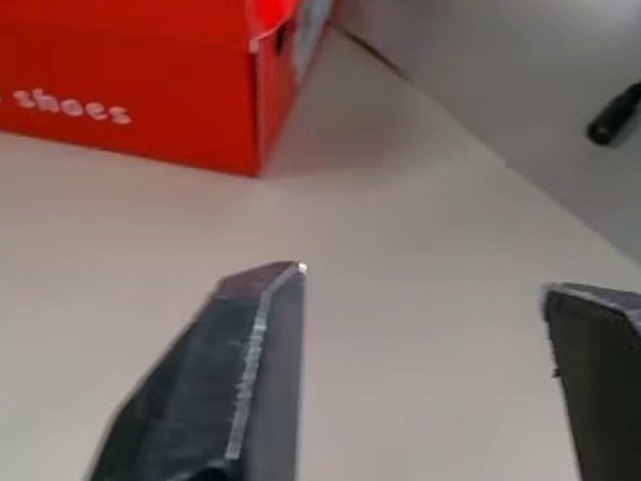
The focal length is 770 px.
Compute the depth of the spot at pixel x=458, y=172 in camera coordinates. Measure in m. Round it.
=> 0.27
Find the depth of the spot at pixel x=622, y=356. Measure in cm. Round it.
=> 8
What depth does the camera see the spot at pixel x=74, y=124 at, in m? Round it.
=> 0.27
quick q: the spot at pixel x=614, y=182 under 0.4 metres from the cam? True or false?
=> True.
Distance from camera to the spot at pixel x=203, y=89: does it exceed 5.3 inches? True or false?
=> True.
